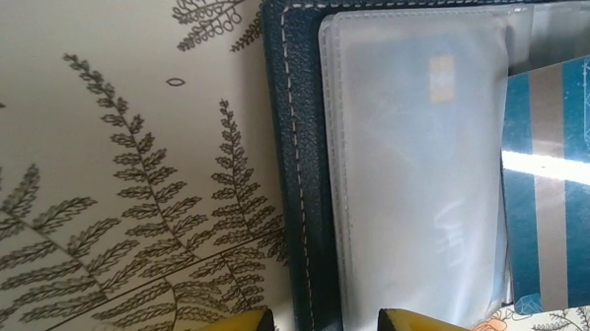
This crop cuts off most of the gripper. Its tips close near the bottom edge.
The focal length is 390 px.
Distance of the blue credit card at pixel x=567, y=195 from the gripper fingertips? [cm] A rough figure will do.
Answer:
8
